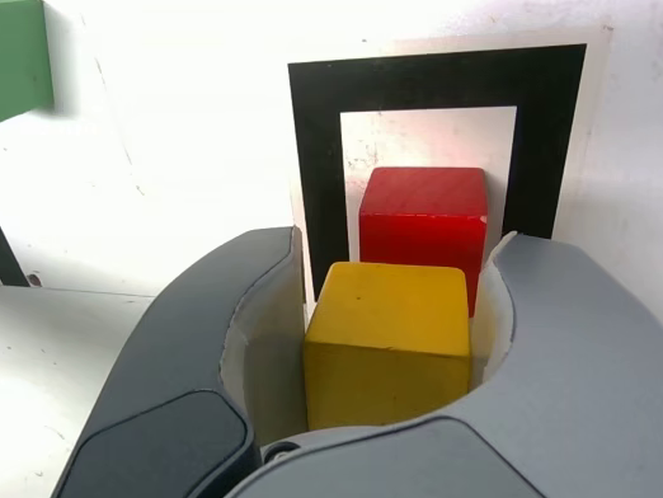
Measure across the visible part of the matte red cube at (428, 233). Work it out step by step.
True span: about 4.1 cm
Endpoints: (358, 221), (485, 243)
Apparent span = sqrt((485 - 358)^2 + (243 - 221)^2) = 129 px
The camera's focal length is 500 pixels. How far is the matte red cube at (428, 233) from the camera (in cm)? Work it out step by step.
Depth = focal length * true span / apparent span = 500 * 4.1 / 129 = 15.9 cm
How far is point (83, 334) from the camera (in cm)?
29.5
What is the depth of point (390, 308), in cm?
12.7
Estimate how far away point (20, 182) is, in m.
0.24
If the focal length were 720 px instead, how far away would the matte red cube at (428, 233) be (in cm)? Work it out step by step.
Depth = focal length * true span / apparent span = 720 * 4.1 / 129 = 22.9 cm
